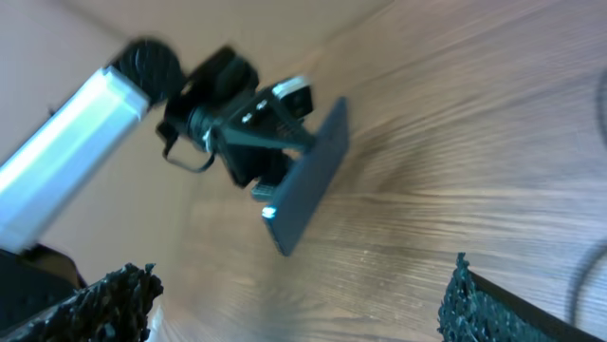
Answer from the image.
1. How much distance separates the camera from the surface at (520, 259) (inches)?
11.2 inches from the camera.
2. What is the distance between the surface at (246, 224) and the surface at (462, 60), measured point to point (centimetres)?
It's about 52.3 centimetres.
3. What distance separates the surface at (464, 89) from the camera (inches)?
About 15.5 inches.
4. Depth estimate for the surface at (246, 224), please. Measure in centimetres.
The depth is 70.0 centimetres.
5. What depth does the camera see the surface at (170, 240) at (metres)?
I'd say 0.939 metres.
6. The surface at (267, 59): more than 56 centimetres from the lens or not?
Yep
